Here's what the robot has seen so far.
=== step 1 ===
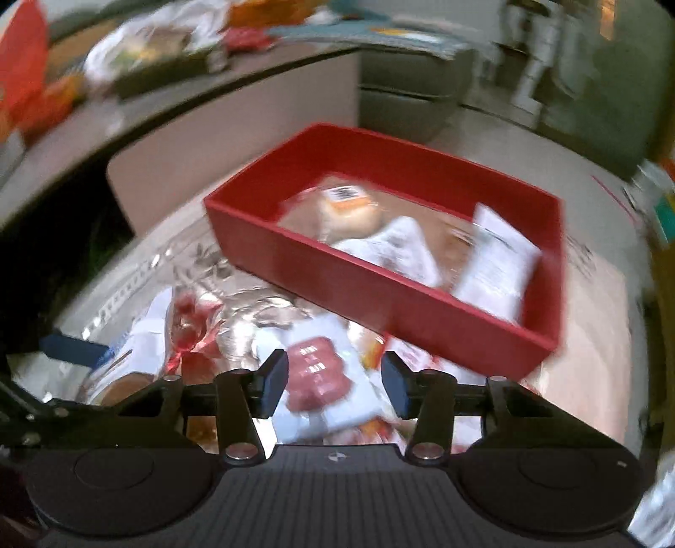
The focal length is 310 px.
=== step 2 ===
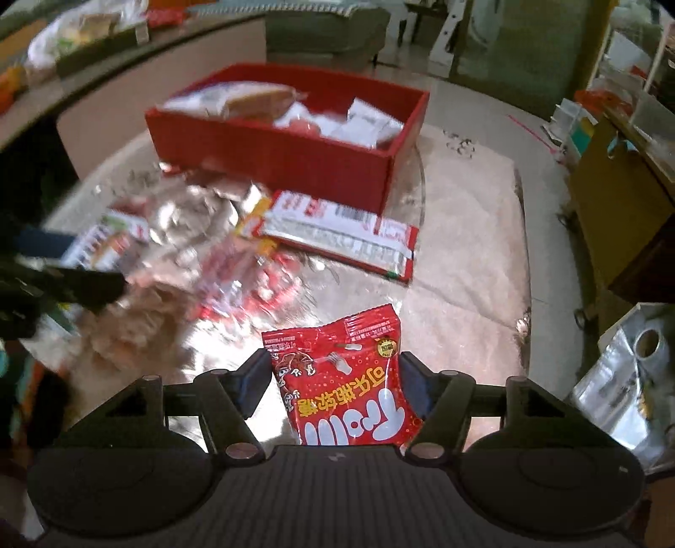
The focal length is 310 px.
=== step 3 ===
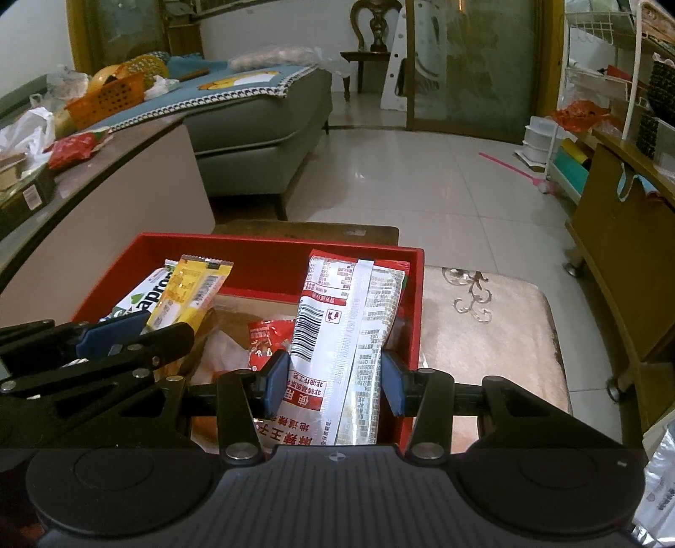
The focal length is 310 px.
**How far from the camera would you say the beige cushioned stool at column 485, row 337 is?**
Roughly 0.257 metres.

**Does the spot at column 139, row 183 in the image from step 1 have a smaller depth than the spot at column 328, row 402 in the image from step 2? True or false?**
False.

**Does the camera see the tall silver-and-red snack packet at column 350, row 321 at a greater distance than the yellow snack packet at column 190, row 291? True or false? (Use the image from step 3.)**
False.

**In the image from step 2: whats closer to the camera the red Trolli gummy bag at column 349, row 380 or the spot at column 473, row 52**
The red Trolli gummy bag at column 349, row 380.

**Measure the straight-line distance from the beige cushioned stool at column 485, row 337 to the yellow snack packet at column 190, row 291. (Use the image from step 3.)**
Roughly 0.240 metres.

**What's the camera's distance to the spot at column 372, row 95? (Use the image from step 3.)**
Roughly 2.246 metres.

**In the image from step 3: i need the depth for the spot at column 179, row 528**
Roughly 0.034 metres.

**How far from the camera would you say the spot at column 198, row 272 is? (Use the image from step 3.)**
Roughly 0.187 metres.

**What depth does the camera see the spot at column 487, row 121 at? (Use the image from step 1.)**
Roughly 1.355 metres.

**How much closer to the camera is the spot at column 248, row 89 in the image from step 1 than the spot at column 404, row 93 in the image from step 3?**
1.399 metres.

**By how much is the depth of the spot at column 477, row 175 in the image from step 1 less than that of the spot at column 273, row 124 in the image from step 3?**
0.371 metres.

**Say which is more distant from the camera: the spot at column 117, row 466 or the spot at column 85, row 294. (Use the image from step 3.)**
The spot at column 85, row 294.

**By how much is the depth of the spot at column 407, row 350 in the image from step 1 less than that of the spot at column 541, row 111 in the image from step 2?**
1.136 metres.

